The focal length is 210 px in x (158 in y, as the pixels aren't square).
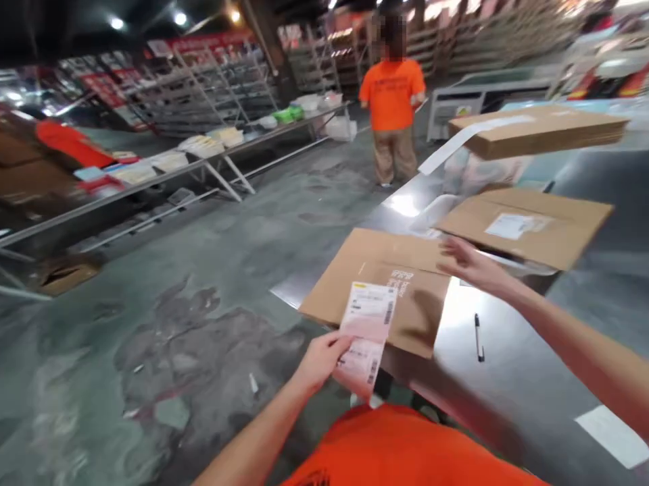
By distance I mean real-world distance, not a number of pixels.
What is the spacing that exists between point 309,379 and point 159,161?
2.584 m

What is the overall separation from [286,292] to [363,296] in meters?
1.351

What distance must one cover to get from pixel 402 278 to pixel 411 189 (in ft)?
2.750

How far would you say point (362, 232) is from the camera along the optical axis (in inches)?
25.46

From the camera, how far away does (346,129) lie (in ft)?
11.144

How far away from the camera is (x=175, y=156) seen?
210.9cm

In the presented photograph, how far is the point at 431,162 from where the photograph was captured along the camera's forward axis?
0.756m

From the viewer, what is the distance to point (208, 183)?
11.330ft

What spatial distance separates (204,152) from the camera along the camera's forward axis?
87.50 inches

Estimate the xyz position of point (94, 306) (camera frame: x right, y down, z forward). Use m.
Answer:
(-1.885, 0.701, 1.890)

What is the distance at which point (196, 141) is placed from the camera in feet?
7.437

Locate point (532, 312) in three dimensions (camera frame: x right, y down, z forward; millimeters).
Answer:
(274, 122, 262)

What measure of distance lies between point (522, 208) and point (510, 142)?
0.830 feet

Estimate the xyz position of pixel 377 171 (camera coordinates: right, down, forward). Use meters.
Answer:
(0.564, -1.001, 2.233)

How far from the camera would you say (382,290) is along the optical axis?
1.184 feet

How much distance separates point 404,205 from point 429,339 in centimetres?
85.5

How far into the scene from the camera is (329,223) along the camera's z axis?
202.6cm

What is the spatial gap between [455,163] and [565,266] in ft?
1.886
